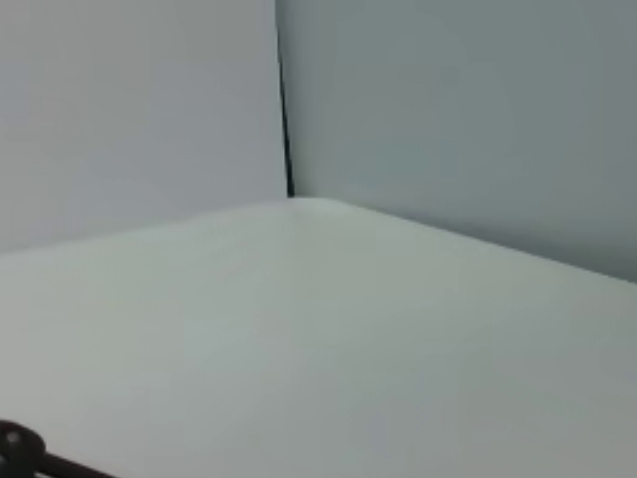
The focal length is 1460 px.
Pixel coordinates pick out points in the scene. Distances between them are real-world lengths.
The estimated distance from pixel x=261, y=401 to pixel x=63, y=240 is 321 mm.
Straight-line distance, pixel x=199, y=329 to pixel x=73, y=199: 218 mm.
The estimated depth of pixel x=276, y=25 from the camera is 919 mm.
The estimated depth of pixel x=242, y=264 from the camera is 792 mm.
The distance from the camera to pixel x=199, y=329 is 678 mm.
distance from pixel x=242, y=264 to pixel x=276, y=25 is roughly 196 mm
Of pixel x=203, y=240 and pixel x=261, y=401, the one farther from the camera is pixel x=203, y=240.
